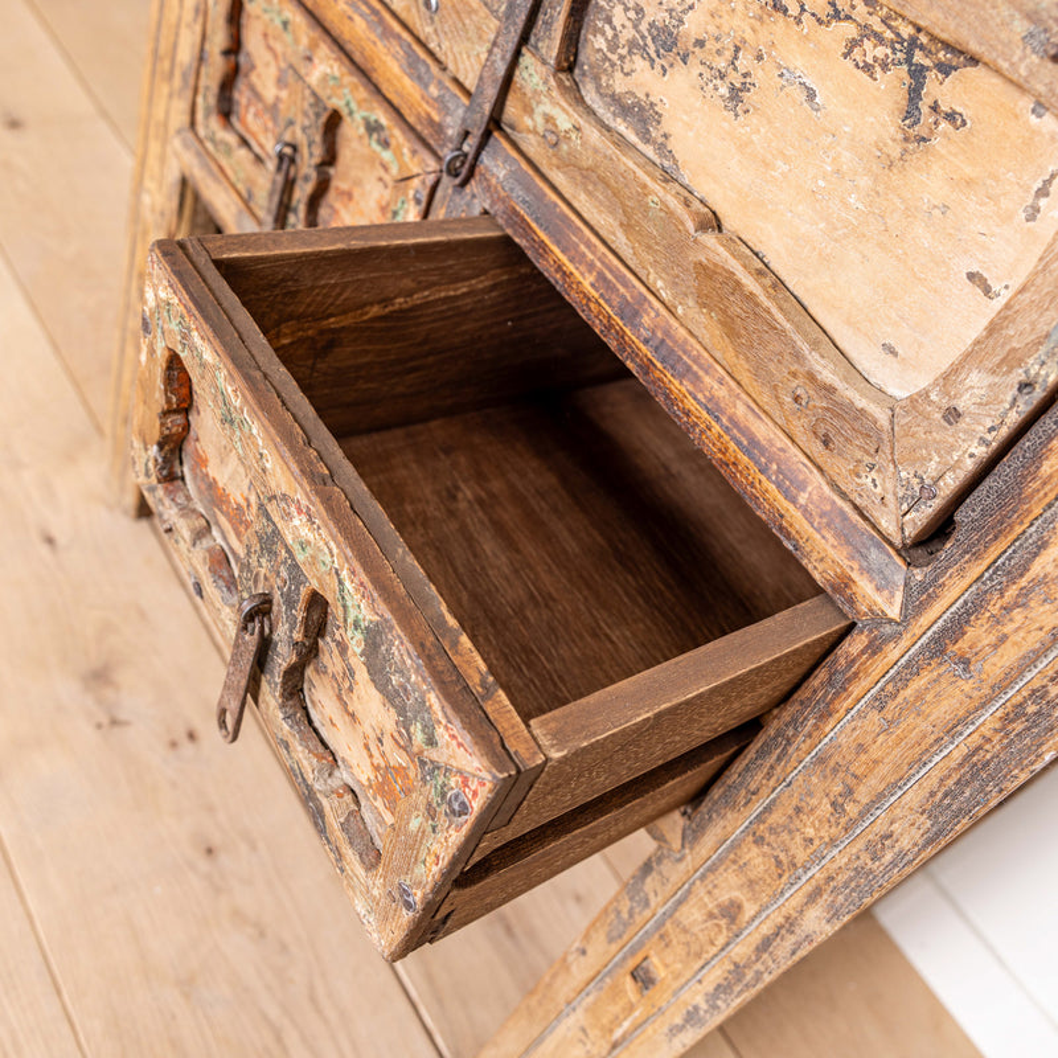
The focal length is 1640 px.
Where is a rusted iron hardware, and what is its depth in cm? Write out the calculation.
Position in the image: (242, 664)
Endpoints: (224, 739), (261, 594)
Span in pixels = sqrt((261 - 224)^2 + (739 - 594)^2) = 150 px
Actual span: about 5.5 cm
Distance = focal length * actual span / span in pixels = 1640 * 5.5 / 150 = 60.1 cm
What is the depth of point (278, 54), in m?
0.745
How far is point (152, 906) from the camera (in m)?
0.876
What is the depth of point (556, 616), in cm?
69.7
